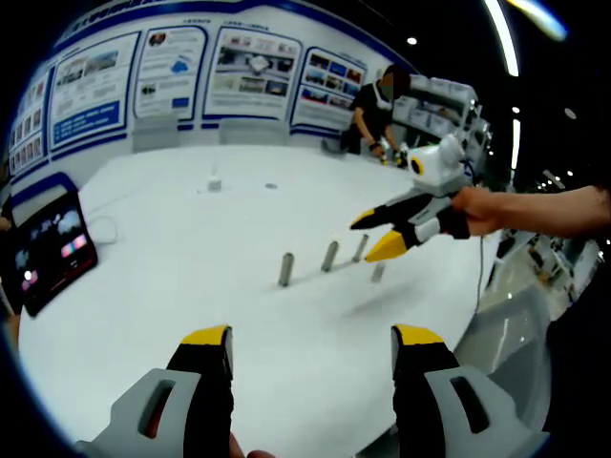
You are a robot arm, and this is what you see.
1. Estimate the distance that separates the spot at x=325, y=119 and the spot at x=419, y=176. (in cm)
~249.6 cm
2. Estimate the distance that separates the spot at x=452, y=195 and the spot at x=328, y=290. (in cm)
~22.8 cm
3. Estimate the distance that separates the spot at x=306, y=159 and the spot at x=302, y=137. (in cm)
~163.5 cm
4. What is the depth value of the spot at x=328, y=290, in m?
~0.303 m
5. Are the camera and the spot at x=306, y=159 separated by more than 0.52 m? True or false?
true
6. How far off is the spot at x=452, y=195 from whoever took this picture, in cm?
~21.3 cm
